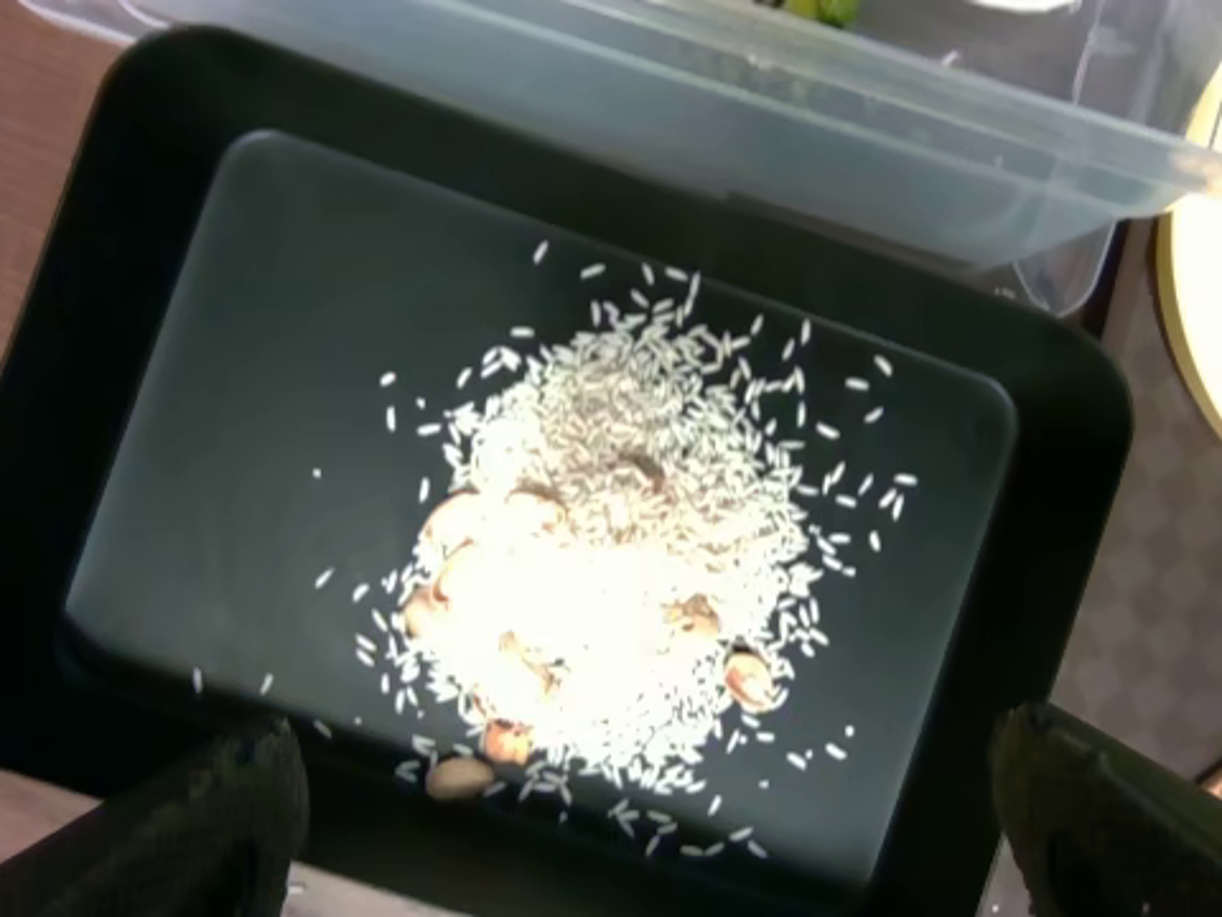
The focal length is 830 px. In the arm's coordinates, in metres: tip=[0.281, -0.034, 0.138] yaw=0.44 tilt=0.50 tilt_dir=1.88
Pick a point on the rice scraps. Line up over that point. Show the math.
Rice scraps: at (614, 561)
Spot straight below the gripper: (605, 597)
Error right in the image ≈ 0.002 m
Error up in the image ≈ 0.010 m
Image right, in the arm's axes = (cos(yaw), sin(yaw)) = (cos(0.44), sin(0.44)) = (0.905, 0.426)
Image up, in the arm's axes = (-sin(yaw), cos(yaw)) = (-0.426, 0.905)
Move = error right * image right + error up * image up = 0.002 * (0.905, 0.426) + 0.010 * (-0.426, 0.905) = (-0.002, 0.010) m
Target = tip + move = (0.281, -0.034) + (-0.002, 0.010) = (0.279, -0.024) m
Distance to move = sqrt((-0.002)^2 + 0.010^2) = 0.010 m
Lined up before the move (within 0.02 m)? 0.010 < 0.02, so yes
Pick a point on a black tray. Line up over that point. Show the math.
Black tray: at (103, 332)
Spot straight below the gripper: (605, 597)
Error right in the image ≈ -0.135 m
Error up in the image ≈ 0.071 m
Image right, in the arm's axes = (cos(yaw), sin(yaw)) = (cos(0.44), sin(0.44)) = (0.905, 0.426)
Image up, in the arm's axes = (-sin(yaw), cos(yaw)) = (-0.426, 0.905)
Move = error right * image right + error up * image up = -0.135 * (0.905, 0.426) + 0.071 * (-0.426, 0.905) = (-0.152, 0.007) m
Target = tip + move = (0.281, -0.034) + (-0.152, 0.007) = (0.129, -0.027) m
Distance to move = sqrt((-0.152)^2 + 0.007^2) = 0.152 m
Lined up before the move (within 0.02 m)? 0.152 >= 0.02, so no
